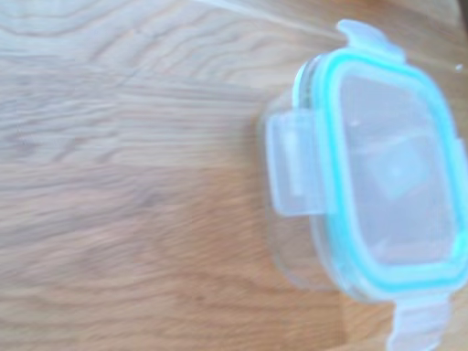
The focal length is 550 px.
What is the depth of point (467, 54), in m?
0.555
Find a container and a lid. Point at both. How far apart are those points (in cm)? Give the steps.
Container: at (299, 258), depth ≈ 29.3 cm
Lid: at (393, 186), depth ≈ 29.9 cm
Offset in the image plane ≈ 6.4 cm
Depth offset = 29.9 - 29.3 = 0.6 cm
Total distance = √(offset in the image plane² + depth offset²) = √(6.4² + 0.6²) = 6.4 cm
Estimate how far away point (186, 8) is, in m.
0.321
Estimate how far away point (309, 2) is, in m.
0.404
